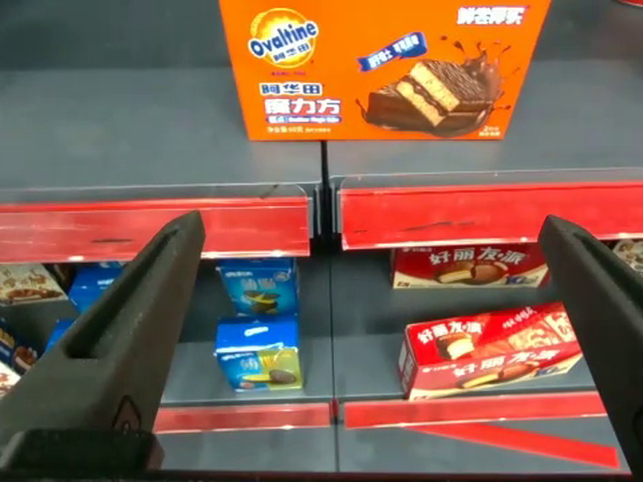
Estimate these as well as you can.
Need depth of the point at column 16, row 275 from the camera. I need it in centimetres. Reply in plain English.
I'd say 64.4 centimetres.
Need depth of the orange box located at column 378, row 67 from the camera. I need it in centimetres. Reply in plain English.
I'd say 26.3 centimetres.
Need depth of the point at column 141, row 272 from the camera. I need it in centimetres. Reply in plain English.
I'd say 9.7 centimetres.
Need depth of the point at column 149, row 153 from the camera. I need it in centimetres. Reply in plain English.
I'd say 30.2 centimetres.
Need depth of the point at column 58, row 162 from the camera. I need it in centimetres. Reply in plain English.
I'd say 30.0 centimetres.
Need depth of the point at column 300, row 218 from the camera. I need it in centimetres. Reply in plain English.
I'd say 28.4 centimetres.
What distance is there between the point at column 300, row 218 and the orange box located at column 378, row 67, in centimetres? Reply in plain English.
It's about 10.5 centimetres.
